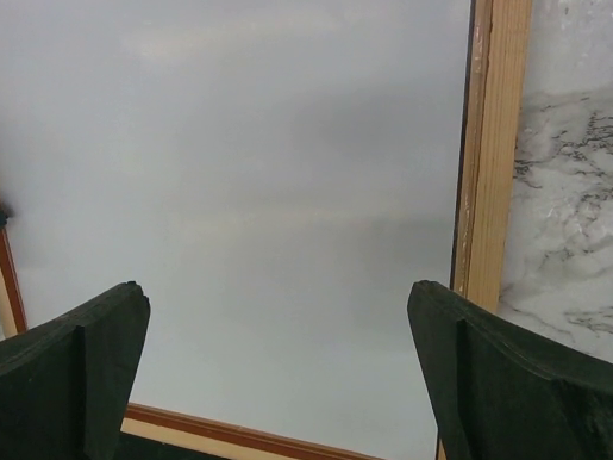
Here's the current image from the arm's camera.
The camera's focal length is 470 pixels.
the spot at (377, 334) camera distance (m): 0.268
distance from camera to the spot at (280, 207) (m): 0.264
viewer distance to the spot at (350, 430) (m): 0.295
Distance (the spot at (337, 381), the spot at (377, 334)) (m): 0.044
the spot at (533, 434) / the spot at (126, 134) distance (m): 0.268
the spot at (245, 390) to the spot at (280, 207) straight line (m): 0.133
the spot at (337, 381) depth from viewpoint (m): 0.287
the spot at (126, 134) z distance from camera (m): 0.281
